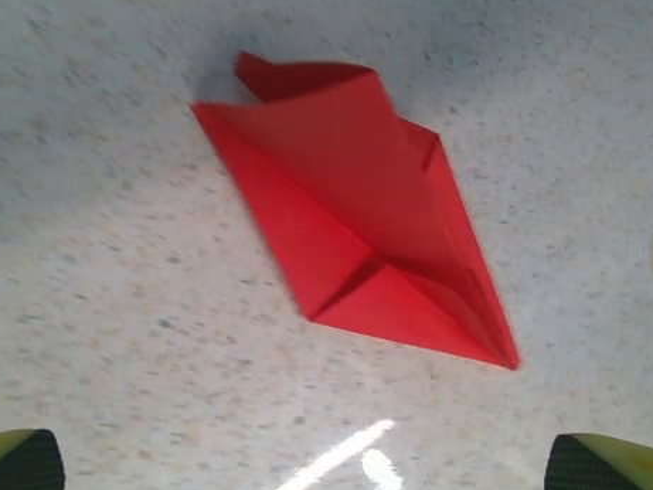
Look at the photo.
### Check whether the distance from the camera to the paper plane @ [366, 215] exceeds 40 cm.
no

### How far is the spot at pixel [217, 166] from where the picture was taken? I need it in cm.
23.9 cm

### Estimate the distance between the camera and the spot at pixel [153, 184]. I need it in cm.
22.5 cm

